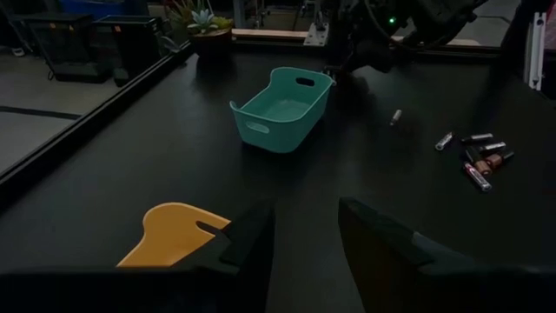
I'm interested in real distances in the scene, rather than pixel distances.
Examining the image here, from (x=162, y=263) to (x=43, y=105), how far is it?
265.0 centimetres

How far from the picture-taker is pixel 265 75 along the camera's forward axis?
58.3cm

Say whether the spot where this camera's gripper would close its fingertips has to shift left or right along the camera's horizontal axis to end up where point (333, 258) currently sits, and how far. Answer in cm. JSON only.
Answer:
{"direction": "right", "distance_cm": 4.0}

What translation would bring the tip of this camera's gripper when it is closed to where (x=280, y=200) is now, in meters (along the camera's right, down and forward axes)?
(-0.010, 0.028, 0.212)

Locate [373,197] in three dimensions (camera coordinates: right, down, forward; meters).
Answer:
(0.107, 0.044, 0.321)

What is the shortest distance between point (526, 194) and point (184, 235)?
0.38 m

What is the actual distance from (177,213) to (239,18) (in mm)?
2759

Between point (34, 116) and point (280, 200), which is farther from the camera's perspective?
point (34, 116)

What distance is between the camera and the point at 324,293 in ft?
0.79

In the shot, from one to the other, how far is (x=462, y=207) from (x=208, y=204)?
11.08 inches

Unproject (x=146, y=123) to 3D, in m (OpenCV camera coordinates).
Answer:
(-0.216, -0.057, 0.452)

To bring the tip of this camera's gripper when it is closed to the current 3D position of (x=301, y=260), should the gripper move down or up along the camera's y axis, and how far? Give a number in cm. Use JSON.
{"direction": "down", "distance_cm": 7.6}

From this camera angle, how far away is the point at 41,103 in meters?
2.21

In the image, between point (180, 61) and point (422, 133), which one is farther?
point (180, 61)

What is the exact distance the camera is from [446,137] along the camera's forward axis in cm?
39.7

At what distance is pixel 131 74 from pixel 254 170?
2.43m

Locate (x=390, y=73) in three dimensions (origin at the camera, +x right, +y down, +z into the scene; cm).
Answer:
(22.8, -17.7, 57.8)

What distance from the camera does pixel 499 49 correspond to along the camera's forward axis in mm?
619

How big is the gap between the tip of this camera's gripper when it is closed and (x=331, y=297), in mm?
164

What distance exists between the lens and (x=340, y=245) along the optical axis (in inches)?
10.83

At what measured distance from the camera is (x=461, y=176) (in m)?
0.34

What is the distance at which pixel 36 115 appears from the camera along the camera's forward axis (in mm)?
2078

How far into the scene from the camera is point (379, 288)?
7.3cm

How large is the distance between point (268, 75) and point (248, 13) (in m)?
2.78

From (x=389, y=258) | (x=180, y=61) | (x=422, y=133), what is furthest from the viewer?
(x=180, y=61)

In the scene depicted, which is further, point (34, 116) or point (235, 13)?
point (235, 13)

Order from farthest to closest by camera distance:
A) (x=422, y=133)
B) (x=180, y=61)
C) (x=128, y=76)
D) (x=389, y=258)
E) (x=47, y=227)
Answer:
(x=128, y=76), (x=180, y=61), (x=422, y=133), (x=47, y=227), (x=389, y=258)
